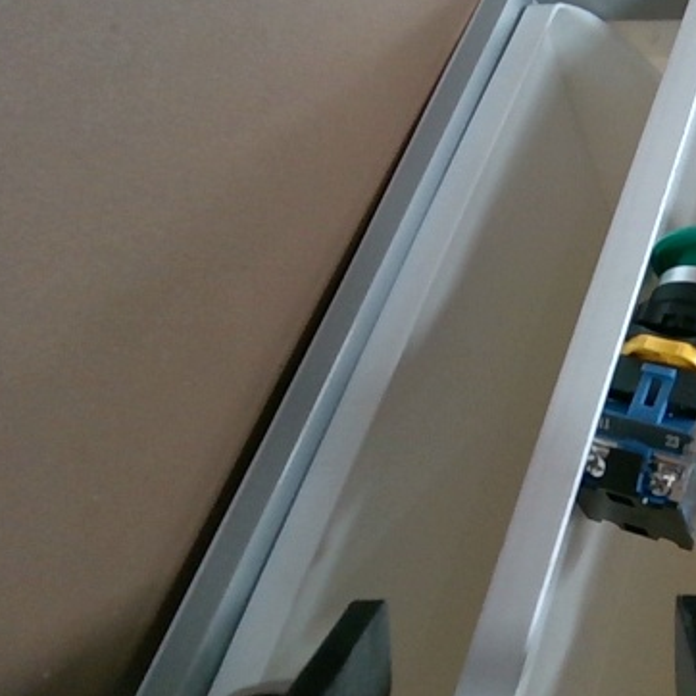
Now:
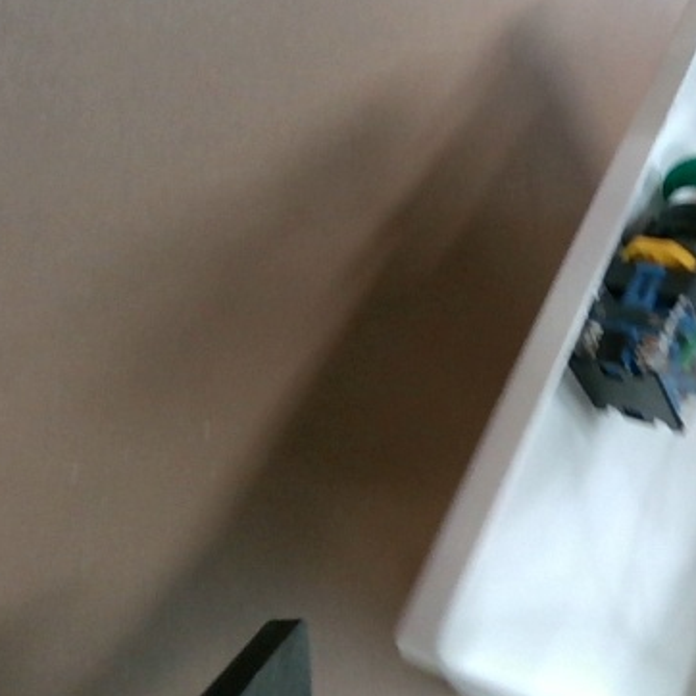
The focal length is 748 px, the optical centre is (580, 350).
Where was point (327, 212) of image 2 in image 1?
out of view
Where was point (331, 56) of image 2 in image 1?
out of view
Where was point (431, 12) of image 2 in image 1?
out of view
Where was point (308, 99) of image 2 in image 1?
out of view
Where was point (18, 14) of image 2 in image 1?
out of view
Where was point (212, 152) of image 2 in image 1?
out of view
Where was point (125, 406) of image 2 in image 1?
out of view
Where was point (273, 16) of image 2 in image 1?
out of view
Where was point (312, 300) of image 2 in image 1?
out of view
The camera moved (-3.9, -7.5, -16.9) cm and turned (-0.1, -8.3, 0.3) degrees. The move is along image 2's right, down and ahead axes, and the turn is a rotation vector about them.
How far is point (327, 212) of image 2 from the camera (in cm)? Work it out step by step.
In image 1: out of view, so can't triangulate
Estimated depth ≈ 22.3 cm
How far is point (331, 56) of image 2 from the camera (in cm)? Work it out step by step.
In image 1: out of view, so can't triangulate
Estimated depth ≈ 21.4 cm
